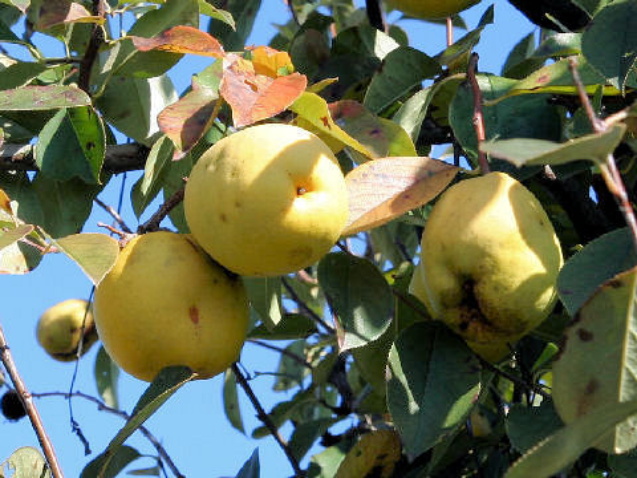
Range to the thin twig at column 478, row 112, in centimeters?
approximately 87.4 cm
Range to the large quince fruit at column 489, row 263, in centimeters?
approximately 78.5 cm
Range to the reddish-orange leaf at column 393, row 189, in centimeters?
approximately 83.9 cm
Range to the green leaf at column 555, row 149, in centimeters?
approximately 68.3 cm
Range to the surface at column 235, row 183, in centimeters?
approximately 79.4 cm
Range to the surface at column 451, row 353, in centimeters?
approximately 86.4 cm
how far apart the large quince fruit at column 489, row 263 and the surface at column 451, row 353
(in centimeters)
approximately 9.4 cm
What is the true 3D distance from the green leaf at column 555, row 149 to the reddish-orange leaf at column 393, row 189, in centimeters?
approximately 16.8 cm
